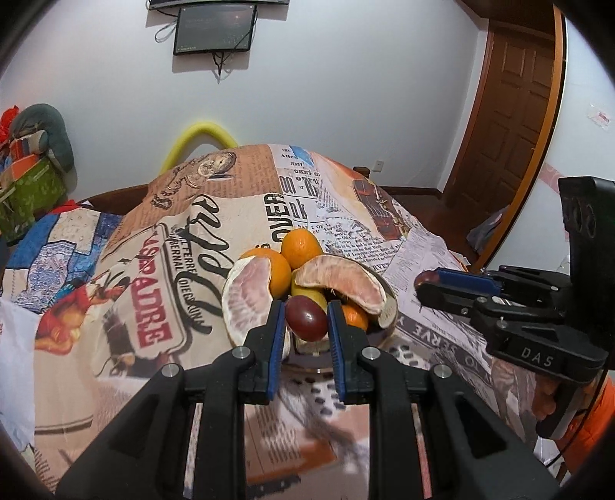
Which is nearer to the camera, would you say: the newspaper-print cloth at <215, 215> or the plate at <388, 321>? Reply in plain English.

In the depth comparison of the newspaper-print cloth at <215, 215> and the plate at <388, 321>, the closer one is the plate.

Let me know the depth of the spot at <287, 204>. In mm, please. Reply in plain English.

The distance between the lens and the spot at <287, 204> is 437 mm.

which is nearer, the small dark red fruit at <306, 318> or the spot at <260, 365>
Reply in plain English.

Of the two, the small dark red fruit at <306, 318> and the spot at <260, 365>, the one nearest the camera is the spot at <260, 365>.

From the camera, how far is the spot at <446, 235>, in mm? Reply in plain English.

Relative to the camera, the spot at <446, 235> sits at a depth of 1597 mm.

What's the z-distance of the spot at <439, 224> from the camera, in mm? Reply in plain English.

From where the picture was taken, the spot at <439, 224> is about 1709 mm away.

